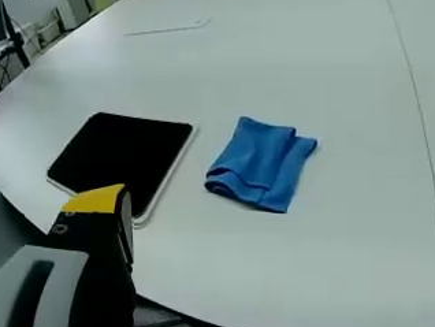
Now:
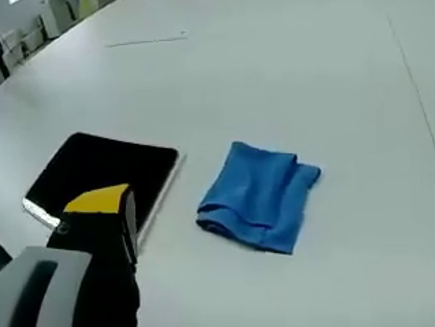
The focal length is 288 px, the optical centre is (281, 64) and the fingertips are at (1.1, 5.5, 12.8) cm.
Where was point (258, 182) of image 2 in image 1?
[261, 151]
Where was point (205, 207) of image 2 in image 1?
[214, 171]
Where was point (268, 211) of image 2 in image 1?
[268, 175]
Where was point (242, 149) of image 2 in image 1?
[248, 123]
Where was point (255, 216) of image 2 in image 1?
[255, 179]
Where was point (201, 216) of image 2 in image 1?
[209, 179]
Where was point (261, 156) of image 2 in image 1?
[265, 129]
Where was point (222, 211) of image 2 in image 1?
[227, 174]
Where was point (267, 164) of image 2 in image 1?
[269, 136]
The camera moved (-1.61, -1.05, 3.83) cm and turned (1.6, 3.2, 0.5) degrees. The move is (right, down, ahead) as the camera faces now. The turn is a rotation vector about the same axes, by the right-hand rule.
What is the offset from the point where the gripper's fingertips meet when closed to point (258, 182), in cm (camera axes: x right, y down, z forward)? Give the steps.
Same point in image 1: (261, 151)
Lens distortion: too large to triangulate
Depth: about 25.6 cm
Right of the camera: about -2.1 cm
Down from the camera: about 11.2 cm
Offset = (right, down, depth) - fingertips = (-2.1, 11.2, 25.6) - (1.1, 5.5, 12.8) = (-3.2, 5.7, 12.8) cm
Would closing now pinch that exact spot? no
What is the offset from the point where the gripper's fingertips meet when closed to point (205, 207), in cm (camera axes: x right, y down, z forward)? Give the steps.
Same point in image 1: (214, 171)
Lens distortion: too large to triangulate
Depth: about 23.3 cm
Right of the camera: about -6.9 cm
Down from the camera: about 13.0 cm
Offset = (right, down, depth) - fingertips = (-6.9, 13.0, 23.3) - (1.1, 5.5, 12.8) = (-8.0, 7.5, 10.5) cm
Would closing now pinch that exact spot? no
